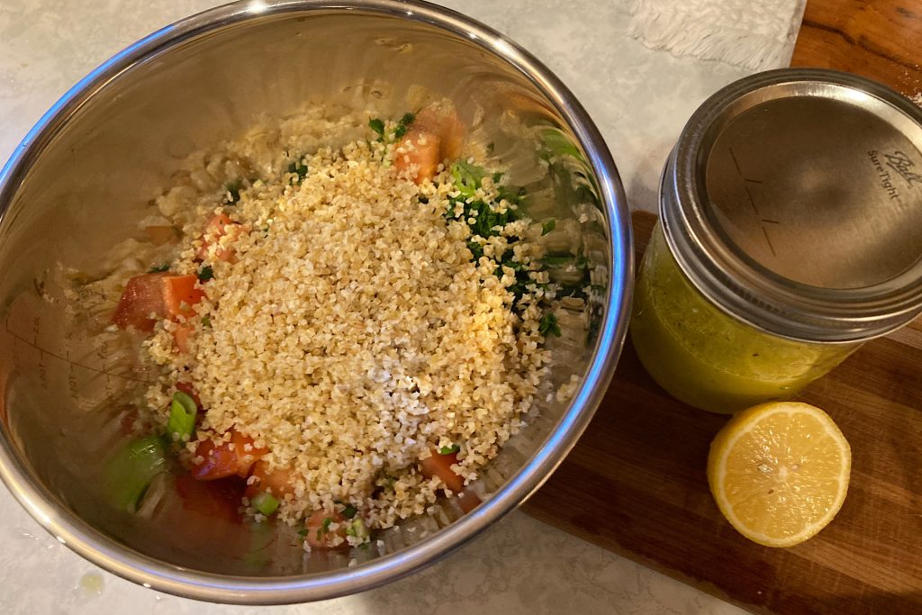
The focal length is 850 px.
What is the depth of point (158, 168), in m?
0.36
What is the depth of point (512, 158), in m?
0.36
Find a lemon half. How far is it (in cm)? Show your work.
Pixel: (779, 472)
Edge pixels: (742, 533), (816, 408)
Size in pixels = √((816 − 742)² + (533 − 408)²) = 145 px
True size ≈ 5.4 cm
Depth = focal length × true size / size in pixels = 850 × 5.4 / 145 = 31.7 cm
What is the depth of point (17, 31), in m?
0.46
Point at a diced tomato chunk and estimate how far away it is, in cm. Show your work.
Pixel: (430, 140)
Edge pixels: (407, 170), (454, 106)
Size in pixels = √((454 − 407)² + (170 − 106)²) = 79 px
True size ≈ 3.5 cm
Depth = focal length × true size / size in pixels = 850 × 3.5 / 79 = 37.7 cm
